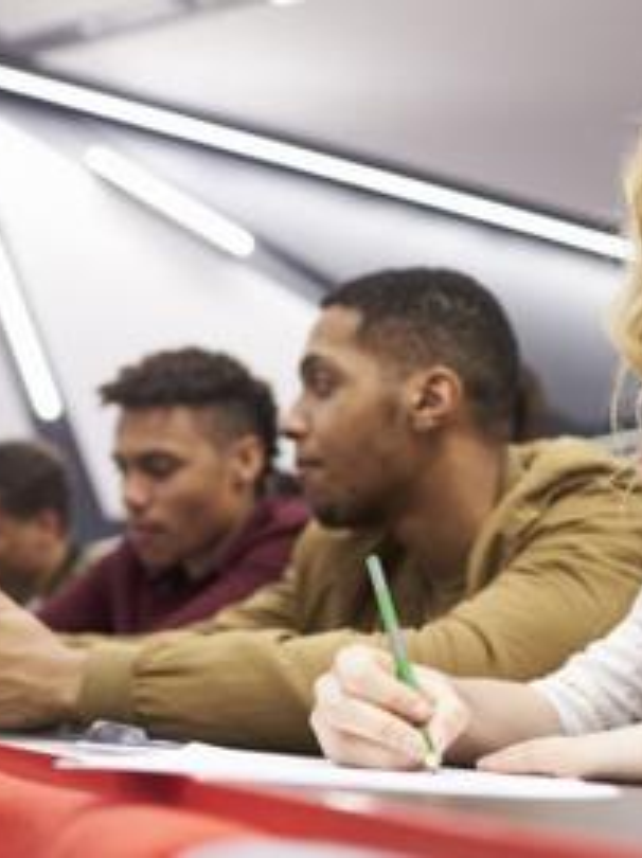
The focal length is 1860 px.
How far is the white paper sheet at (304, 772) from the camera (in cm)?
73.8
